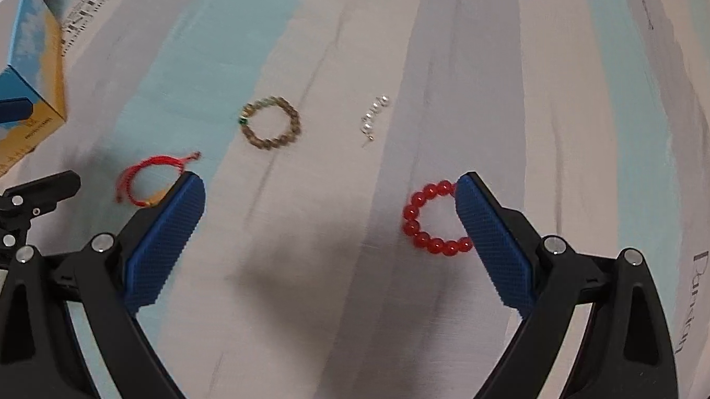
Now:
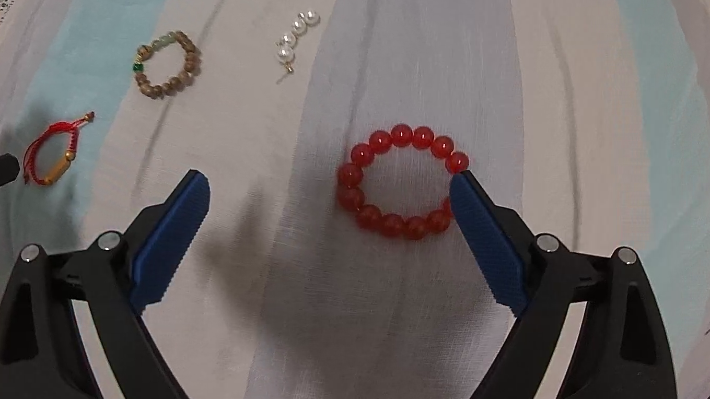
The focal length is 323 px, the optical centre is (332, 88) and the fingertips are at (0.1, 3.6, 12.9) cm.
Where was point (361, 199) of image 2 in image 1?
[418, 228]
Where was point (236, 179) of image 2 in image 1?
[331, 214]
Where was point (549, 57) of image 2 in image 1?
[548, 136]
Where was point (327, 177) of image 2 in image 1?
[395, 213]
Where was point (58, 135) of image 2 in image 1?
[160, 166]
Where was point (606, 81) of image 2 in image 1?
[591, 153]
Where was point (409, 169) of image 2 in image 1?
[448, 210]
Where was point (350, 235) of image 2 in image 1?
[409, 251]
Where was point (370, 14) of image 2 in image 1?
[425, 99]
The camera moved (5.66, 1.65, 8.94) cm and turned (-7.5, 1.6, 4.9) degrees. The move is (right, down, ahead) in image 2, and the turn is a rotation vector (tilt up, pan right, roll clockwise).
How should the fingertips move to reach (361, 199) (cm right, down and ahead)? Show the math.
Same point in image 1: (418, 228)
Lens distortion: too large to triangulate
Estimated depth ~ 16.9 cm
Right of the camera ~ 1.6 cm
Down from the camera ~ 6.1 cm
From the fingertips = (right, down, depth) - fingertips = (1.6, 6.1, 16.9) - (0.1, 3.6, 12.9) = (1.5, 2.5, 4.0) cm
Between the fingers? no
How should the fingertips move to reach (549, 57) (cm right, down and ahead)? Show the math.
Same point in image 1: (548, 136)
Lens distortion: too large to triangulate
Estimated depth ~ 20.5 cm
Right of the camera ~ 16.6 cm
Down from the camera ~ -2.3 cm
From the fingertips = (right, down, depth) - fingertips = (16.6, -2.3, 20.5) - (0.1, 3.6, 12.9) = (16.5, -5.9, 7.6) cm
Between the fingers? no
